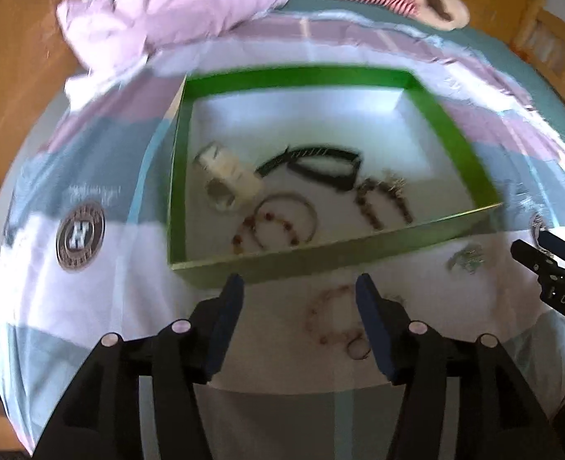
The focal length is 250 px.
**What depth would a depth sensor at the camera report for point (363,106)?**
29 centimetres

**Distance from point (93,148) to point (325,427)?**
39 centimetres

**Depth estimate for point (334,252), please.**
16 centimetres

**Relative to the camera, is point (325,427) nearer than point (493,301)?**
Yes

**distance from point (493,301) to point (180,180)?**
32 centimetres

